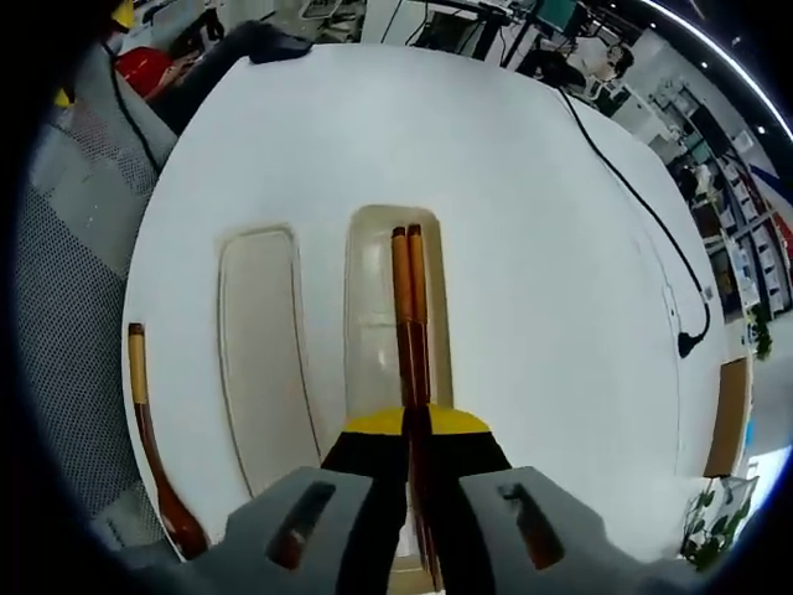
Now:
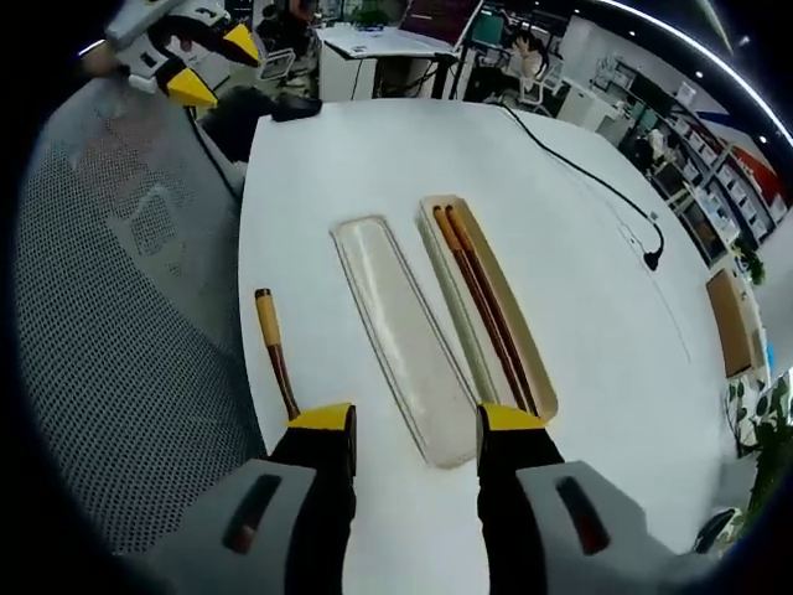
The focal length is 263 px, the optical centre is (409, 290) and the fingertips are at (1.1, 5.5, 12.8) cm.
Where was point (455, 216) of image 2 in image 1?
[418, 246]
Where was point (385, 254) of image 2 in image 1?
[278, 289]
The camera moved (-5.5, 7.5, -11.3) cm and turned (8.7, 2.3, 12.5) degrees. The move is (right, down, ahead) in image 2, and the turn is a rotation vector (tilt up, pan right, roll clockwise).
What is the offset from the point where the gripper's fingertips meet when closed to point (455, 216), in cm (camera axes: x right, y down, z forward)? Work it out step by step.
Same point in image 1: (418, 246)
Lens distortion: small
With the camera's turn undone = (418, 246) rotated by (-8.7, -2.3, -12.5) degrees = (402, 286)
Shift in y = 286 − 216 = 70 px
Pixels from centre = 286 − 290 = -4 px
Depth = (focal length × move down − pixels from centre × move ahead) / shift = (263 × 7.5 − (-4) × (-11.3)) / 70 = (1972.5 − 45.2) / 70 = 1927.3 / 70 = 27.5 cm
Right of the camera ≈ 4.9 cm
Down from the camera ≈ -8.0 cm
From the fingertips = (right, down, depth) − fingertips = (4.9, -8.0, 27.5) − (1.1, 5.5, 12.8) = (3.8, -13.5, 14.7) cm
Between the fingers? no
